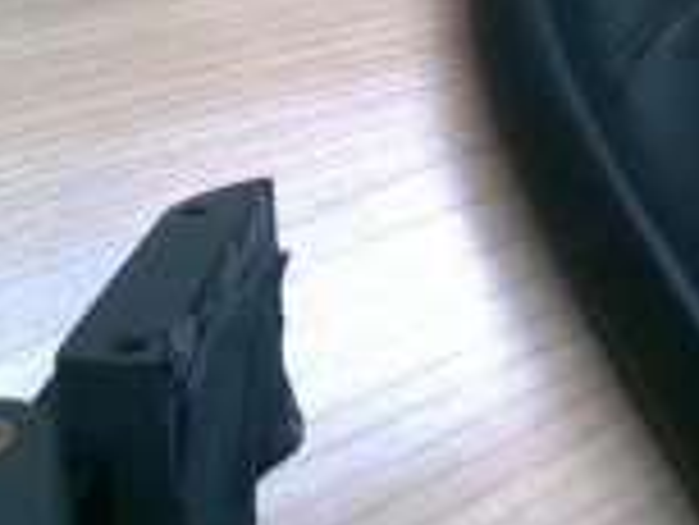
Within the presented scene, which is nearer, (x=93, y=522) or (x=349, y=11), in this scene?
(x=93, y=522)

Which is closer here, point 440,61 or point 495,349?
point 495,349

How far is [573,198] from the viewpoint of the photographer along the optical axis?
0.534 feet

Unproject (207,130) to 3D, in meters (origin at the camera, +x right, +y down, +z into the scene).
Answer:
(-0.024, -0.023, 0.171)

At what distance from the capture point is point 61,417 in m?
0.076

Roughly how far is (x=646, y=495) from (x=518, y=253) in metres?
0.047

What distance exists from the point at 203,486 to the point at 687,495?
11.2 cm

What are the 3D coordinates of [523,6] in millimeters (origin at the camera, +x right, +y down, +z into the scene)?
(31, -46, 174)

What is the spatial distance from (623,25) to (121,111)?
3.62 inches

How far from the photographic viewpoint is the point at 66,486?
73 mm

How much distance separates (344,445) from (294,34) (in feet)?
0.249

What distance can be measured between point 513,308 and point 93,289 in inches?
2.74

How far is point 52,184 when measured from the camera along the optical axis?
161mm

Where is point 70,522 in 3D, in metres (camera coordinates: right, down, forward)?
(-0.018, 0.017, 0.066)

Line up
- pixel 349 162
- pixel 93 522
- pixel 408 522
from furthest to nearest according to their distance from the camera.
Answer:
pixel 349 162 → pixel 408 522 → pixel 93 522

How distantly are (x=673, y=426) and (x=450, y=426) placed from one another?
36 mm

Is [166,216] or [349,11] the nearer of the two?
[166,216]

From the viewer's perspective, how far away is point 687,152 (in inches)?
6.86

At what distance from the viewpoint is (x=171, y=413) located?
0.074 meters

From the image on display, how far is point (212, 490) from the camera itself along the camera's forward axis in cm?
8.3

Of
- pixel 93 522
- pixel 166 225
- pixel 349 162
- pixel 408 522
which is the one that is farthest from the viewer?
pixel 349 162

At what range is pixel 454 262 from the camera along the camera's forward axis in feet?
0.566

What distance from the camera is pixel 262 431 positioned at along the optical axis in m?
0.098
